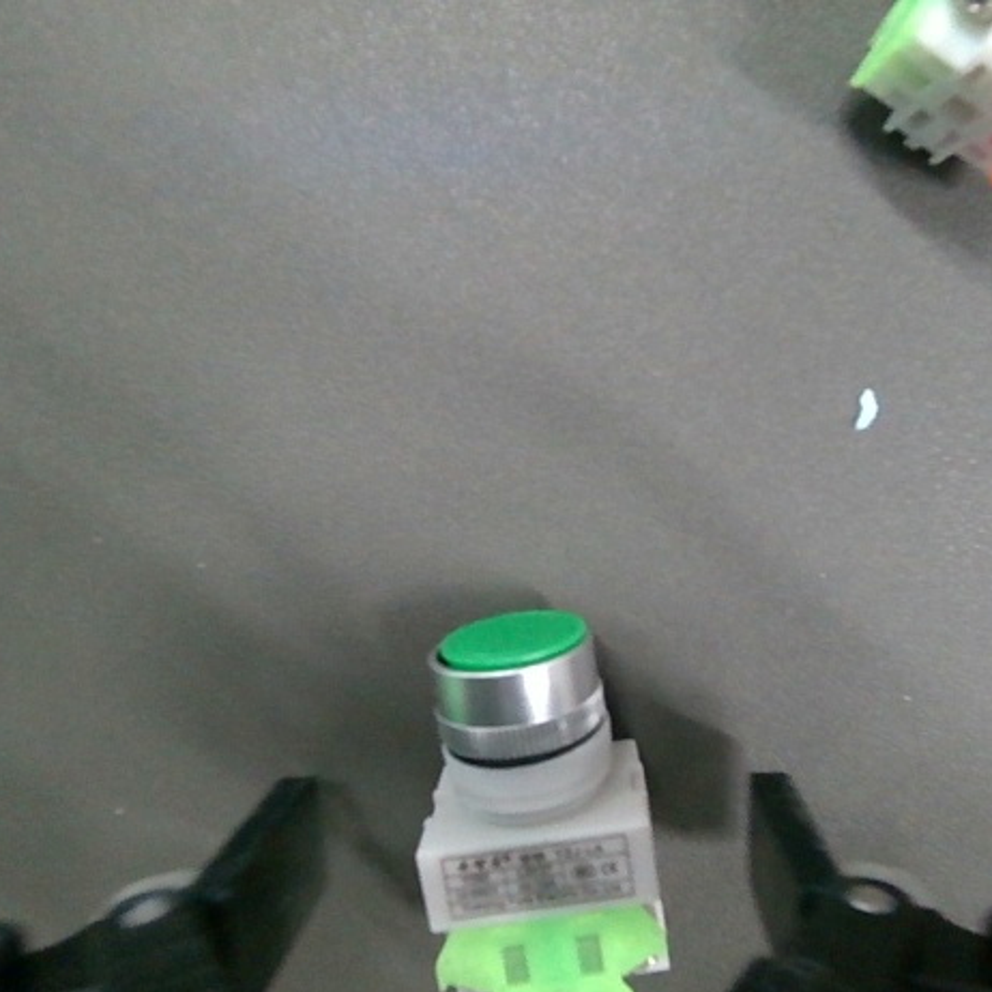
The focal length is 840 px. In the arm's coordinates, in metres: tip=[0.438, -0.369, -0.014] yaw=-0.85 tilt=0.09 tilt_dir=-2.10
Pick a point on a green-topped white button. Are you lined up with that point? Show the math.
Green-topped white button: at (535, 801)
Where the gripper would land: (538, 839)
Gap right in the picture ≈ 0.002 m
Gap up in the picture ≈ 0.025 m
Picture right, in the arm's axes = (cos(yaw), sin(yaw)) = (cos(-0.85), sin(-0.85)) = (0.660, -0.751)
Picture up, in the arm's axes = (-sin(yaw), cos(yaw)) = (0.751, 0.660)
Move = gap right * picture right + gap up * picture up = 0.002 * (0.660, -0.751) + 0.025 * (0.751, 0.660) = (0.020, 0.015) m
Goal = tip + move = (0.438, -0.369) + (0.020, 0.015) = (0.458, -0.354) m
Distance to move = sqrt(0.020^2 + 0.015^2) = 0.025 m
Lined up (within 0.02 m)? 0.025 >= 0.02, so no
